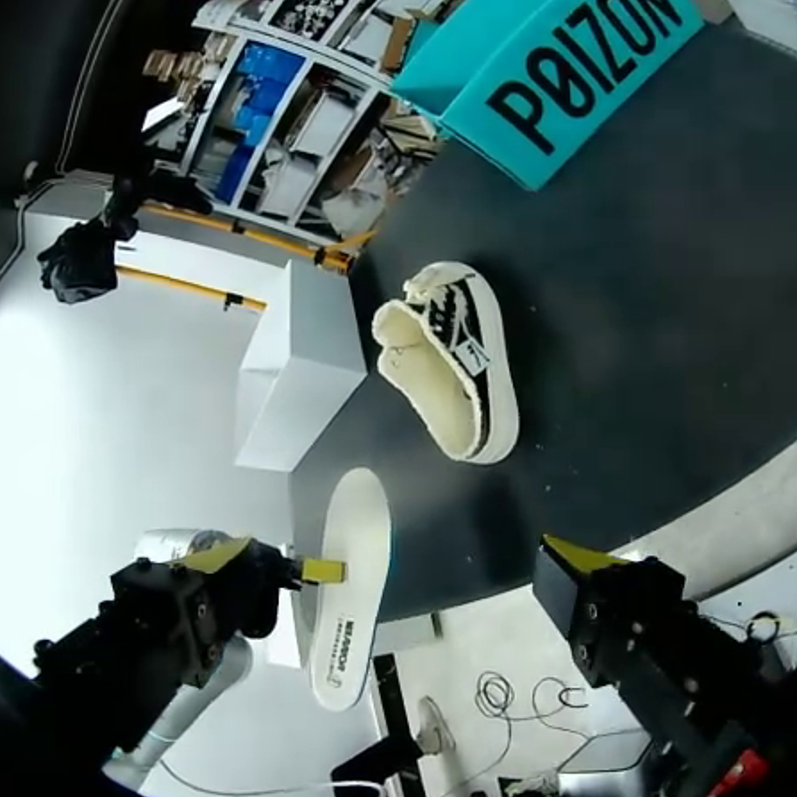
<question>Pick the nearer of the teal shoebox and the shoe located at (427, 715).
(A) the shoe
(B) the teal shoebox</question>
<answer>(B) the teal shoebox</answer>
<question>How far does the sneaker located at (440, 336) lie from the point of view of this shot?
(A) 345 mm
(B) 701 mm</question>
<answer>(A) 345 mm</answer>
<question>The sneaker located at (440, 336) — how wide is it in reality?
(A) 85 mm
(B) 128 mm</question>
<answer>(B) 128 mm</answer>
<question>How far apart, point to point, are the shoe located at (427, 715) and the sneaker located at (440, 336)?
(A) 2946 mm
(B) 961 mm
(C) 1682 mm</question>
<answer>(C) 1682 mm</answer>
